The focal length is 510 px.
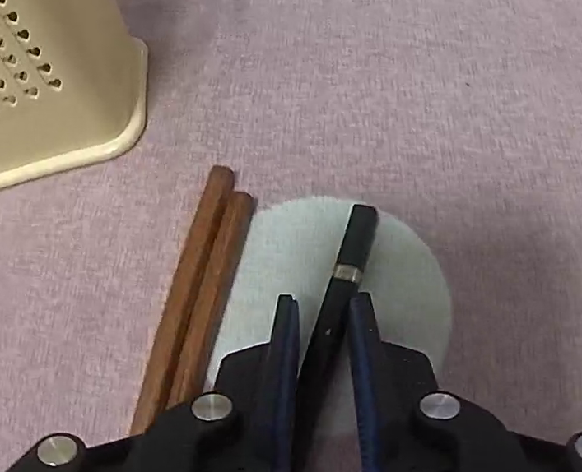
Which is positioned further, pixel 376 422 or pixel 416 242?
pixel 416 242

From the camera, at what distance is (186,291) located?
13.8cm

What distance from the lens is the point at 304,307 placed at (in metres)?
0.136

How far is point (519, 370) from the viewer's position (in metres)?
0.118

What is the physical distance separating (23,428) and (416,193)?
0.456 feet

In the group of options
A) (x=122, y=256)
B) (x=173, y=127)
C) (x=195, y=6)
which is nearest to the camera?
(x=122, y=256)

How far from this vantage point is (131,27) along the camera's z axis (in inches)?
8.13

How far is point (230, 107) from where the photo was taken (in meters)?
0.173

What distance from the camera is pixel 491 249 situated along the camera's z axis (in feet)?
0.440

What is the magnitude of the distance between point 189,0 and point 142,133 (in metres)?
0.077

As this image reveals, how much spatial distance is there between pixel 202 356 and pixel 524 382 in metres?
0.084

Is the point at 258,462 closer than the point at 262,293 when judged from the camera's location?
Yes

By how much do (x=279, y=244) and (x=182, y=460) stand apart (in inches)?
3.27

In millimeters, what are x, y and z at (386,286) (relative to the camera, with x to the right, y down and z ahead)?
(26, 14, 135)

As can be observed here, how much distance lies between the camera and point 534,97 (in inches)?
6.11

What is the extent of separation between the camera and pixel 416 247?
138 mm

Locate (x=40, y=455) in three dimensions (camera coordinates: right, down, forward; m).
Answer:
(-0.040, 0.036, 0.069)
